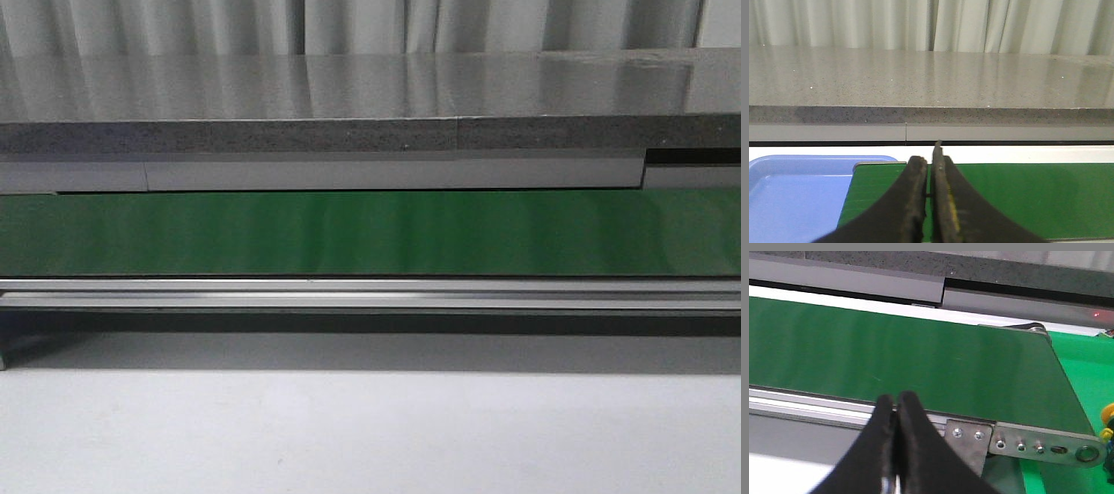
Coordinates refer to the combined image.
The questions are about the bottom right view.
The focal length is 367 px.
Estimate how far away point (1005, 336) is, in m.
0.39
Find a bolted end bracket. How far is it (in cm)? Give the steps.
Pixel: (1031, 445)
Edges: (991, 438), (1104, 454)
Span in the image = √((1104 − 991)² + (454 − 438)²) = 114 px
True span ≈ 8.1 cm
Depth = focal length × true span / span in the image = 367 × 8.1 / 114 = 26.1 cm
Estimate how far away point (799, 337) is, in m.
0.35
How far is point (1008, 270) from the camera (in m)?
0.55
